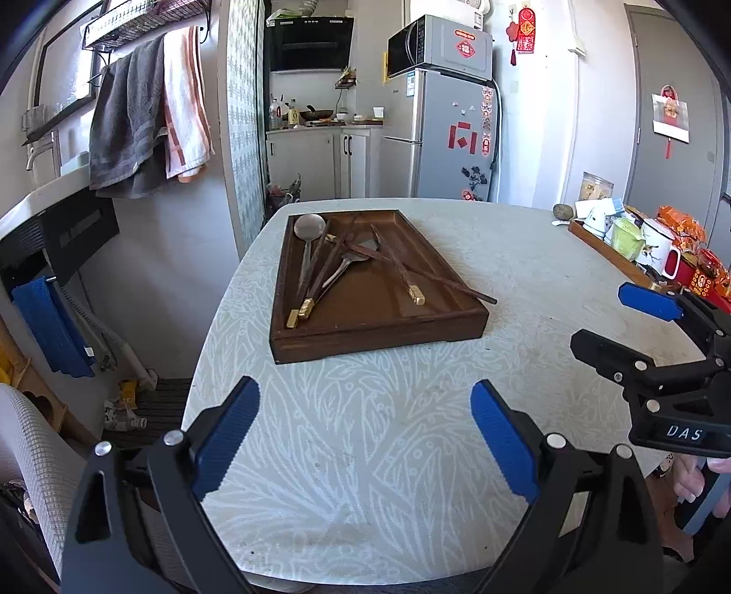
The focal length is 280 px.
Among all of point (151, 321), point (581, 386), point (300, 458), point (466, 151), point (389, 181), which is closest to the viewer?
point (300, 458)

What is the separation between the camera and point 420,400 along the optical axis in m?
0.18

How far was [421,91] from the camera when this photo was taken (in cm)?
80.4

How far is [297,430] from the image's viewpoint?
0.536 feet

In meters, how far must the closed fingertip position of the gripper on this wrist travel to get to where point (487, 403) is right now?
0.06

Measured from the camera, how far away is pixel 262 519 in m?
0.11

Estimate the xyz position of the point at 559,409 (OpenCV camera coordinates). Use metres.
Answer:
(0.153, 0.083, 0.166)

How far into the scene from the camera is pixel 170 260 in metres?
0.73

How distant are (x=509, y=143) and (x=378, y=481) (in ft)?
4.21

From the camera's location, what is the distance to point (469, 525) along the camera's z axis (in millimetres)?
109

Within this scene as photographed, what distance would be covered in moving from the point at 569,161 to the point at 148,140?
1.42 m

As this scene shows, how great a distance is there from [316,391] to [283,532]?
10.3 centimetres

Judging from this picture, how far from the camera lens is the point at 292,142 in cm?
190.9

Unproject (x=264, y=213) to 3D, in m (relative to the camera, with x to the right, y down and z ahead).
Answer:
(-0.692, -0.630, 1.828)

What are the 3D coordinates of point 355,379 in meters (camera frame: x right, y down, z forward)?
(-0.005, 0.056, 0.201)

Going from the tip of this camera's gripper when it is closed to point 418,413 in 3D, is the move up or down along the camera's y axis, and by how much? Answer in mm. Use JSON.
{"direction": "down", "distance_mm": 40}

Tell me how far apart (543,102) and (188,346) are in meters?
1.67

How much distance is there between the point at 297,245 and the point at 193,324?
2.483 ft

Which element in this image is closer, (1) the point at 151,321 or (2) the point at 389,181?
(1) the point at 151,321

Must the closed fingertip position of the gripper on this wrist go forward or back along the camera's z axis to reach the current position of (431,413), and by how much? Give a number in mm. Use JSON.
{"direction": "forward", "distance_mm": 45}

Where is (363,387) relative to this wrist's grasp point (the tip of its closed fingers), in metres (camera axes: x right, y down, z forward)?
(0.001, 0.026, 0.064)

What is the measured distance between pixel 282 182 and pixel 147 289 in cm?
160.5

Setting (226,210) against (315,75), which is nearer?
(226,210)

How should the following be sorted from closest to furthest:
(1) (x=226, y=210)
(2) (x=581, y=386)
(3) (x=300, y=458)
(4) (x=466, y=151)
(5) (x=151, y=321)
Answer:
(3) (x=300, y=458) < (2) (x=581, y=386) < (1) (x=226, y=210) < (5) (x=151, y=321) < (4) (x=466, y=151)

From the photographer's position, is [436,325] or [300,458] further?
[436,325]

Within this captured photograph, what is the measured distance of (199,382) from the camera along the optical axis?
18.8cm

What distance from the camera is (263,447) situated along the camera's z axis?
15.1 cm
